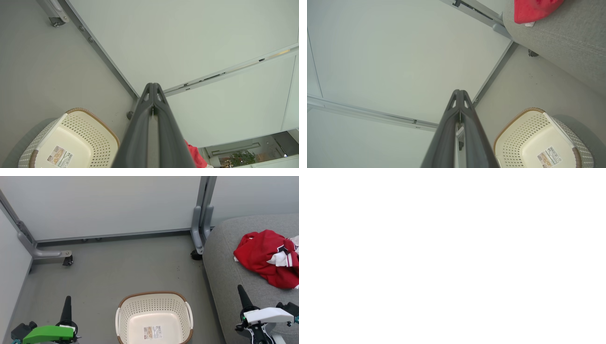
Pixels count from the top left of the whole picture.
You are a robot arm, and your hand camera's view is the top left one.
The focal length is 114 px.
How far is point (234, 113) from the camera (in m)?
1.025
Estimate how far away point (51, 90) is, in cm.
48.6
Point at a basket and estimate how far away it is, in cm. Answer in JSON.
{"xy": [102, 140], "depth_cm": 53.2}
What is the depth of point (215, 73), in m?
0.849
